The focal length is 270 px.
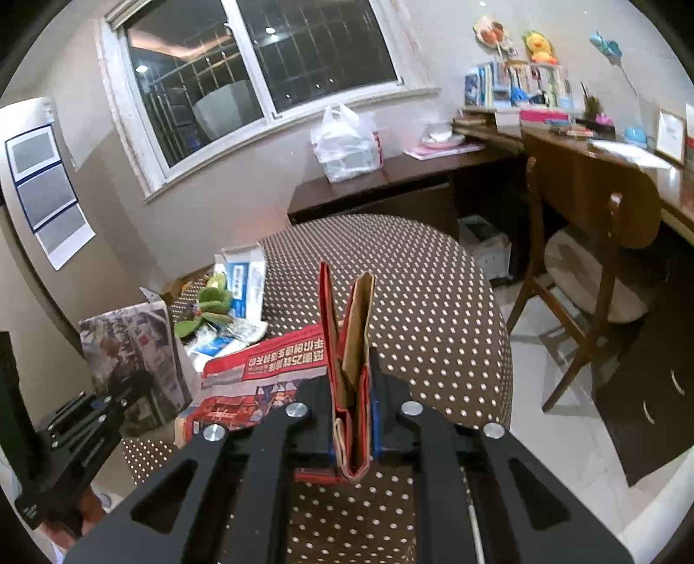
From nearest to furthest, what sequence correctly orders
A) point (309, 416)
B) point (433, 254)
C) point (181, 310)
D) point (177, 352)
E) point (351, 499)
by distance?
1. point (309, 416)
2. point (351, 499)
3. point (177, 352)
4. point (433, 254)
5. point (181, 310)

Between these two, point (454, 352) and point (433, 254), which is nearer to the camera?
point (454, 352)

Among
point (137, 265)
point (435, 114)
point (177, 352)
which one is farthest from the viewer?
point (137, 265)

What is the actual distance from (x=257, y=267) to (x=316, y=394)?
0.273m

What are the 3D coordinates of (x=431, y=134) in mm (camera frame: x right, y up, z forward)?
(389, 729, 1059)

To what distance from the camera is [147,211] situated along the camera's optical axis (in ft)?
3.770

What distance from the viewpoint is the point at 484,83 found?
0.822 meters

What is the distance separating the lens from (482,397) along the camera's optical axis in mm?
181

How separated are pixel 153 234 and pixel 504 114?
1.871 meters

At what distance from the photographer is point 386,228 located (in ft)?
1.438

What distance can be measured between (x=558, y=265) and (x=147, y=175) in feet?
6.036

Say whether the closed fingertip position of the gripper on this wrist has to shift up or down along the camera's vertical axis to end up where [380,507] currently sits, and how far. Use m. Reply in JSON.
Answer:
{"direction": "down", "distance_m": 0.113}

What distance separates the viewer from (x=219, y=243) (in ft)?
4.396

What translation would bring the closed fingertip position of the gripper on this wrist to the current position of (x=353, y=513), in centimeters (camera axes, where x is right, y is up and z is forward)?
(0.2, -11.9, 0.8)

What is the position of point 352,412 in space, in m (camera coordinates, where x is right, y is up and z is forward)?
(0.001, -0.044, 0.088)

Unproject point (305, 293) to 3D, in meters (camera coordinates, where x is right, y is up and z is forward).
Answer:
(-0.058, -0.005, 0.360)

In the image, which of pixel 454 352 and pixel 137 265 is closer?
pixel 454 352

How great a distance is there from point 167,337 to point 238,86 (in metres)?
1.449

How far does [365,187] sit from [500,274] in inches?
30.94

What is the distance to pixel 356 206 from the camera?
87.8cm

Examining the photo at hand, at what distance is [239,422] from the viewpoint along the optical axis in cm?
13.2

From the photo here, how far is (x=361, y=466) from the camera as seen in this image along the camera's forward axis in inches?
3.15

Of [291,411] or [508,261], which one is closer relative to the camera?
[291,411]

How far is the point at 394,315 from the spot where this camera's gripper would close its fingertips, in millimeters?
159

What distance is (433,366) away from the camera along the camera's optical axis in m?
0.217

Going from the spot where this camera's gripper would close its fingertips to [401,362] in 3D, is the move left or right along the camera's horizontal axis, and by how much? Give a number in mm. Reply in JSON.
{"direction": "right", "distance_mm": 47}

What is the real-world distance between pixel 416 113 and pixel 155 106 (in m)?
1.442
